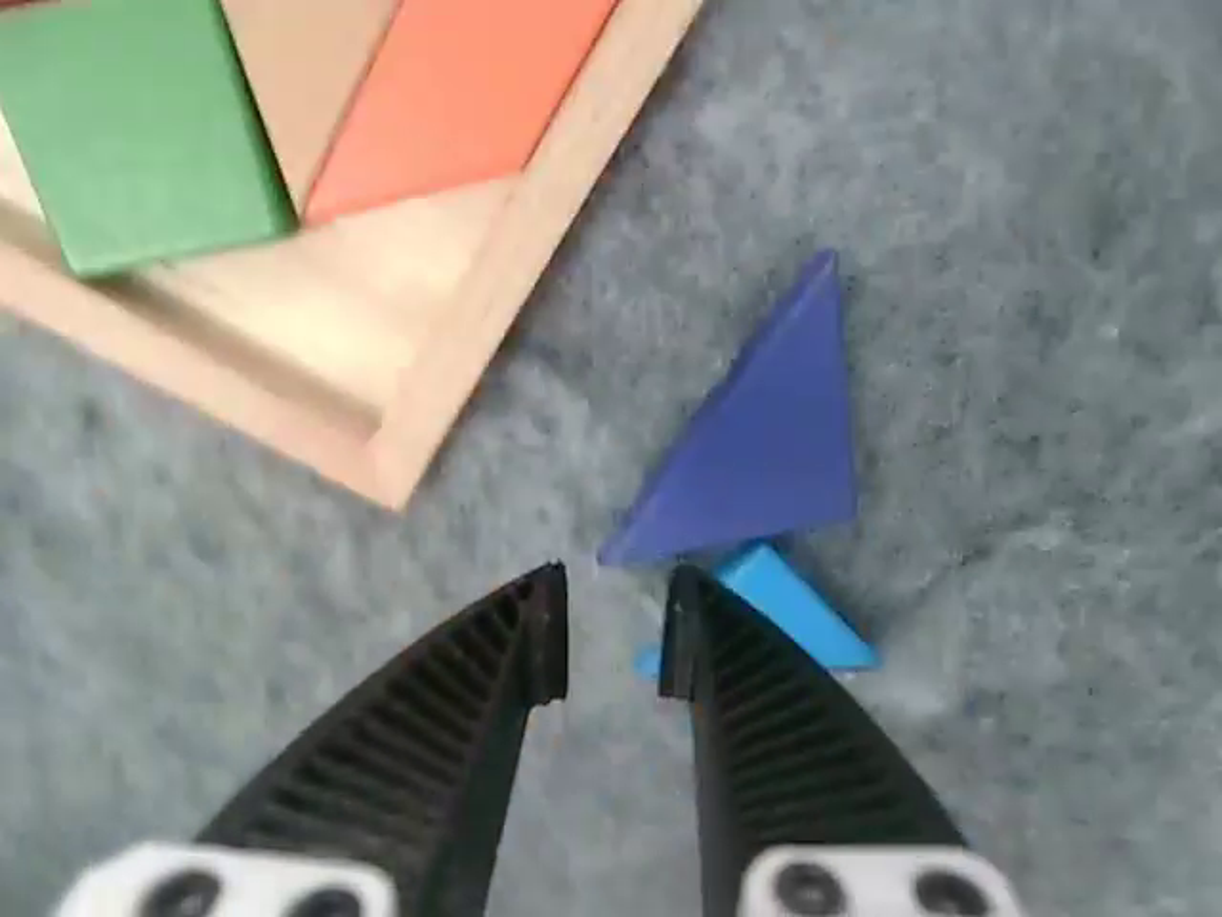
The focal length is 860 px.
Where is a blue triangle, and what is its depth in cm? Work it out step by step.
Location: (753, 432)
Edge pixels: (707, 398), (855, 509)
Apparent size = √((855 − 707)² + (509 − 398)²) = 185 px
Real size ≈ 3.2 cm
Distance = focal length × real size / apparent size = 860 × 3.2 / 185 = 14.9 cm
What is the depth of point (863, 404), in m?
0.15
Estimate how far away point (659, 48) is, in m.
0.12
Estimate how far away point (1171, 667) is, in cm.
17.3
